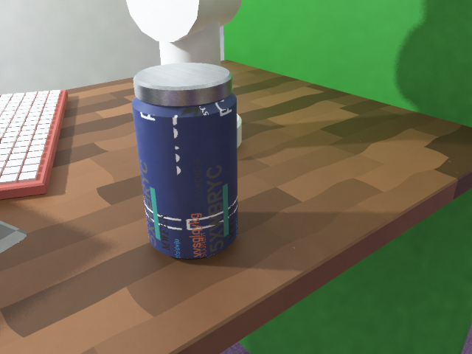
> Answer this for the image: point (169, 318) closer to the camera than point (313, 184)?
Yes
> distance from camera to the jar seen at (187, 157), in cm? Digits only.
30.6
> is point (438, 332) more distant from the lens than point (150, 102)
Yes
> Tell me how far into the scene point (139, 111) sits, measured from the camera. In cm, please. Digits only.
30.4
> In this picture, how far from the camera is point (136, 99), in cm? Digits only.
31.6
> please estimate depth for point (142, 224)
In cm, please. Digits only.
40.3
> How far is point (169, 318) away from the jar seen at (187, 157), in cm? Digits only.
11.4
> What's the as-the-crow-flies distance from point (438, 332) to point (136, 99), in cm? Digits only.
71.4
